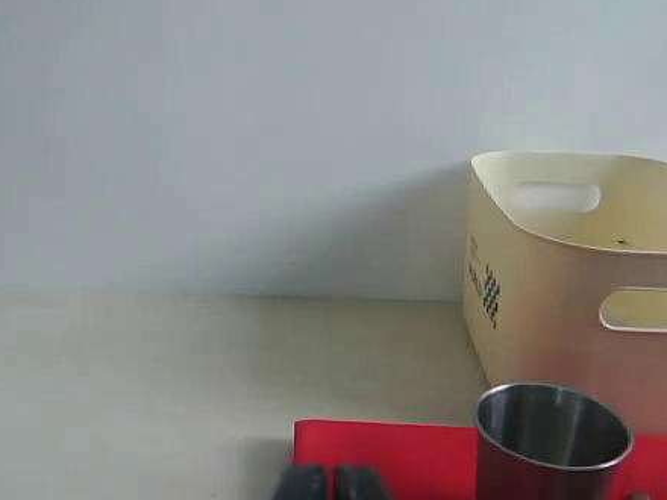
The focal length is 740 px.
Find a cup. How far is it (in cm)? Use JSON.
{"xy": [552, 446], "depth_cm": 42.2}
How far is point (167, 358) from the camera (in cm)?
59.9
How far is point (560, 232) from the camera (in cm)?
70.0
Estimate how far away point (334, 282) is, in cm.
70.8
